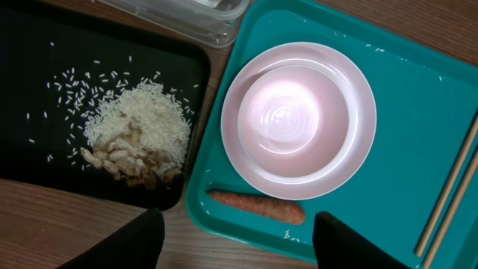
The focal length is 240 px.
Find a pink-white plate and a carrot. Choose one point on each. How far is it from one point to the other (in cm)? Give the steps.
Pink-white plate: pixel (358, 112), depth ≈ 29.7 cm
Carrot: pixel (258, 208), depth ≈ 29.7 cm
Difference in the image plane ≈ 17.1 cm
Depth difference = 29.7 - 29.7 = 0.0 cm
Distance = √(difference in the image plane² + depth difference²) = √(17.1² + 0.0²) = 17.1 cm
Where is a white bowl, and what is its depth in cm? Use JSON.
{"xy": [287, 112], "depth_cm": 29.4}
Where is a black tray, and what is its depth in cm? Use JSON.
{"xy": [45, 150], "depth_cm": 29.0}
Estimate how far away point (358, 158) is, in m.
0.300
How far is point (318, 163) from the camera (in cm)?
28.9
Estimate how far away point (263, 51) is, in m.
0.290
